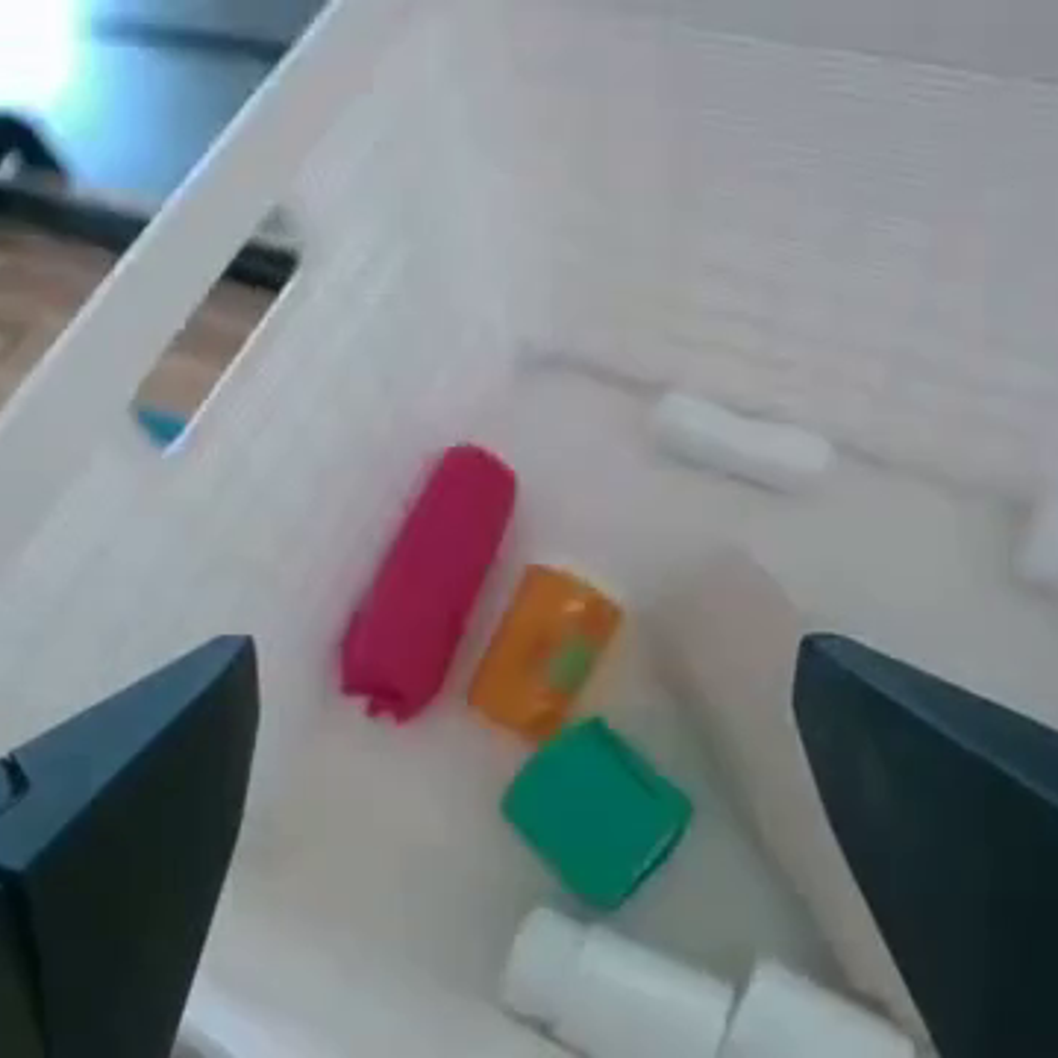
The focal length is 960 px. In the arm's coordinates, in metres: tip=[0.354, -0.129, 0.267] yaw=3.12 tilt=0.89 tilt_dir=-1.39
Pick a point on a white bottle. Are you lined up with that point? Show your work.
White bottle: at (627, 1003)
Where the gripper would land if lowered straight down: (678, 938)
Error right in the image ≈ -0.017 m
Error up in the image ≈ -0.021 m
Image right, in the arm's axes = (cos(yaw), sin(yaw)) = (cos(3.12), sin(3.12)) = (-1.000, 0.022)
Image up, in the arm's axes = (-sin(yaw), cos(yaw)) = (-0.022, -1.000)
Move = error right × image right + error up × image up = -0.017 × (-1.000, 0.022) + (-0.021) × (-0.022, -1.000) = (0.017, 0.021) m
New position = tip + move = (0.354, -0.129) + (0.017, 0.021) = (0.371, -0.108) m
Length of the move = √(0.017² + 0.021²) = 0.027 m
Lined up (within 0.02 m)? 0.027 ≥ 0.02, so no
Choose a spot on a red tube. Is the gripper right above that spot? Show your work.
Red tube: at (430, 574)
Where the gripper would land if lowered straight down: (678, 938)
Error right in the image ≈ -0.082 m
Error up in the image ≈ 0.134 m
Image right, in the arm's axes = (cos(yaw), sin(yaw)) = (cos(3.12), sin(3.12)) = (-1.000, 0.022)
Image up, in the arm's axes = (-sin(yaw), cos(yaw)) = (-0.022, -1.000)
Move = error right × image right + error up × image up = -0.082 × (-1.000, 0.022) + 0.134 × (-0.022, -1.000) = (0.079, -0.136) m
New position = tip + move = (0.354, -0.129) + (0.079, -0.136) = (0.433, -0.265) m
Length of the move = √(0.079² + (-0.136)²) = 0.157 m
Lined up (within 0.02 m)? 0.157 ≥ 0.02, so no
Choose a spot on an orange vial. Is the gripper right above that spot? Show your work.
Orange vial: at (562, 618)
Where the gripper would land if lowered straight down: (678, 938)
Error right in the image ≈ -0.032 m
Error up in the image ≈ 0.116 m
Image right, in the arm's axes = (cos(yaw), sin(yaw)) = (cos(3.12), sin(3.12)) = (-1.000, 0.022)
Image up, in the arm's axes = (-sin(yaw), cos(yaw)) = (-0.022, -1.000)
Move = error right × image right + error up × image up = -0.032 × (-1.000, 0.022) + 0.116 × (-0.022, -1.000) = (0.029, -0.117) m
New position = tip + move = (0.354, -0.129) + (0.029, -0.117) = (0.383, -0.246) m
Length of the move = √(0.029² + (-0.117)²) = 0.121 m
Lined up (within 0.02 m)? 0.121 ≥ 0.02, so no
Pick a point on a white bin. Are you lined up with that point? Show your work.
White bin: at (991, 233)
Where the gripper would land if lowered straight down: (678, 938)
Error right in the image ≈ 0.121 m
Error up in the image ≈ 0.185 m
Image right, in the arm's axes = (cos(yaw), sin(yaw)) = (cos(3.12), sin(3.12)) = (-1.000, 0.022)
Image up, in the arm's axes = (-sin(yaw), cos(yaw)) = (-0.022, -1.000)
Move = error right × image right + error up × image up = 0.121 × (-1.000, 0.022) + 0.185 × (-0.022, -1.000) = (-0.125, -0.182) m
New position = tip + move = (0.354, -0.129) + (-0.125, -0.182) = (0.229, -0.311) m
Length of the move = √((-0.125)² + (-0.182)²) = 0.221 m
Lined up (within 0.02 m)? 0.221 ≥ 0.02, so no
